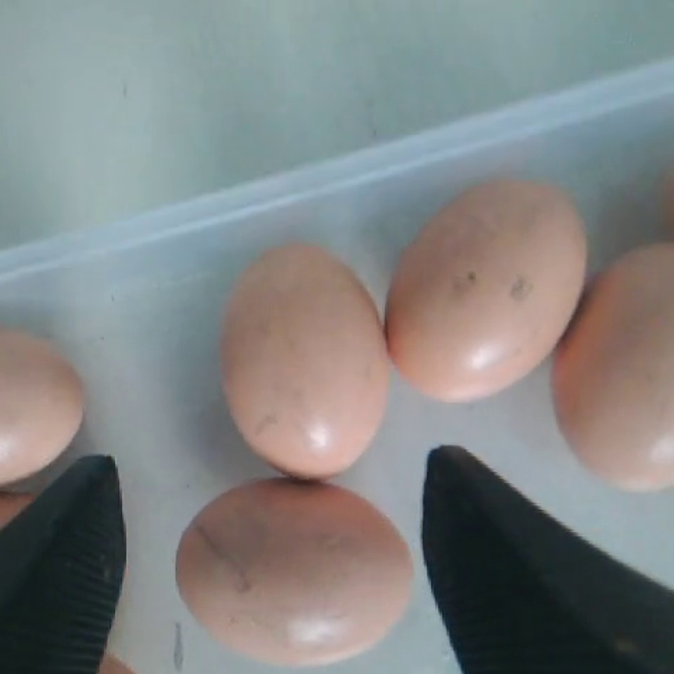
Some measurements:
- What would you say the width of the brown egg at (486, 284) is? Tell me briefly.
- To grasp the brown egg at (486, 284), the gripper must open about 0.056m.
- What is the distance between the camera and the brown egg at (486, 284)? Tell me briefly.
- Looking through the camera, the brown egg at (486, 284) is about 0.160m away.
